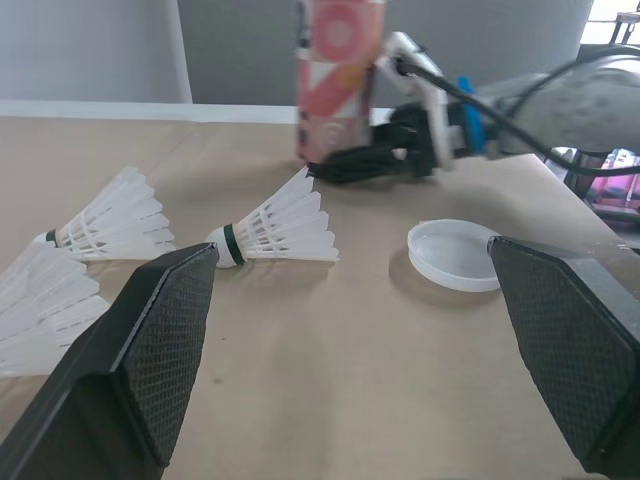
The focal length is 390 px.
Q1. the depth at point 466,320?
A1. The camera sees point 466,320 at a depth of 206 mm.

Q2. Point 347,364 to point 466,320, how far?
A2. Going straight from point 347,364 to point 466,320 covers 71 mm.

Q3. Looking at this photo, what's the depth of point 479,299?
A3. The z-distance from the camera to point 479,299 is 221 mm.

